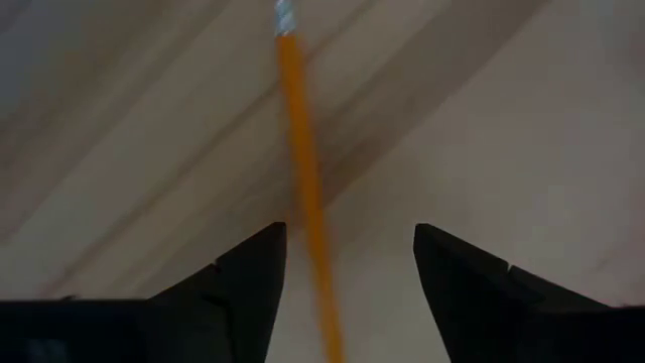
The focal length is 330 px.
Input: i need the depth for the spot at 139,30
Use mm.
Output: 126
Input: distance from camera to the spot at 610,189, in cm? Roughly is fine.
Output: 13
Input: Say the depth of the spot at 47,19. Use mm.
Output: 127
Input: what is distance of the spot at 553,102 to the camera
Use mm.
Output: 128
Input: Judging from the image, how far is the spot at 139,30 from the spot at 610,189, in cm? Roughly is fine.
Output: 20
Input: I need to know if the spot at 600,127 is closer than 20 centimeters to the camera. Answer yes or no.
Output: yes
